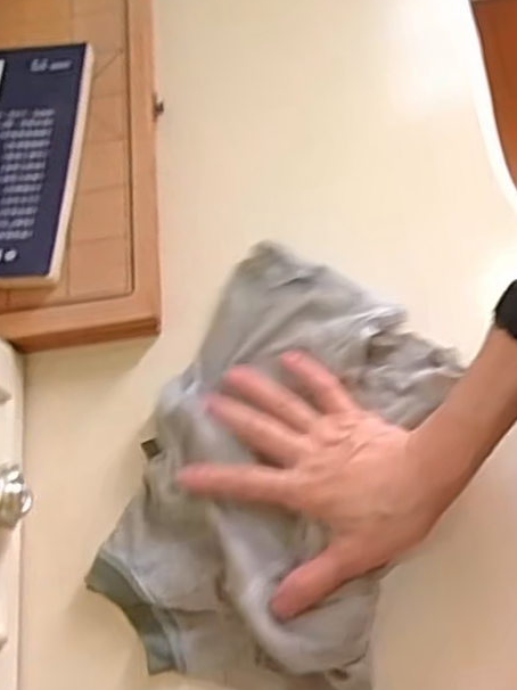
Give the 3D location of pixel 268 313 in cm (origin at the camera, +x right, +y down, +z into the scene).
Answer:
(0.8, -2.1, 50.1)

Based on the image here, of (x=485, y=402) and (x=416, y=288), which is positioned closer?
(x=485, y=402)

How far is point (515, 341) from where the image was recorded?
0.37m

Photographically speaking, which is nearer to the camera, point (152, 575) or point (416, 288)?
point (152, 575)

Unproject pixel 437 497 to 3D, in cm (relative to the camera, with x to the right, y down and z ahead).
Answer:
(9.4, 7.9, 39.3)

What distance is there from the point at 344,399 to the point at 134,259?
166 mm

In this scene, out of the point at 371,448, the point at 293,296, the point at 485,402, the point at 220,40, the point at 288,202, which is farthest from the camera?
the point at 288,202

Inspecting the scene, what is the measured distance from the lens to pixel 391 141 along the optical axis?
1404 millimetres

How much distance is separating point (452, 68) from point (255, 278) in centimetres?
100.7

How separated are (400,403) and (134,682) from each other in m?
0.21

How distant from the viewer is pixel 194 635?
44.3 centimetres

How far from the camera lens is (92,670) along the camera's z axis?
460mm

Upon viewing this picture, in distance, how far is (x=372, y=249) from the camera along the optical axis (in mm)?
1496

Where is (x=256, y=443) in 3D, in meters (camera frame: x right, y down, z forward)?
(0.001, 0.057, 0.457)

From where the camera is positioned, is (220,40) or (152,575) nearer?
(152,575)

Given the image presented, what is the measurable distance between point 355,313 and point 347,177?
98.7cm

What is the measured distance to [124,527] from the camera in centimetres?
46.4

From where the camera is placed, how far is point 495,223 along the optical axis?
1502 millimetres

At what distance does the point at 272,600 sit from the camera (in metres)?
0.42

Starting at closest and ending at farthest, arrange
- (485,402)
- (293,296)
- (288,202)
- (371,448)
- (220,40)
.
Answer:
(485,402)
(371,448)
(293,296)
(220,40)
(288,202)

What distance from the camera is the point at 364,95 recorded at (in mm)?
1337

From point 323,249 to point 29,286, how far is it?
3.349 feet

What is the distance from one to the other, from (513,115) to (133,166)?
1.32m
